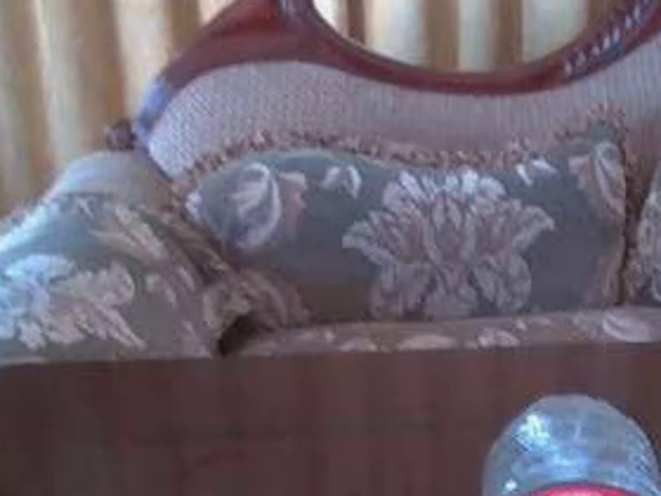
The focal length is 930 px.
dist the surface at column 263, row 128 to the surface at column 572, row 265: 0.53 metres.
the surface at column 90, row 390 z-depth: 0.48 metres.
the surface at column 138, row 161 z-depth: 1.60 metres.
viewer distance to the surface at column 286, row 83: 1.57 metres.
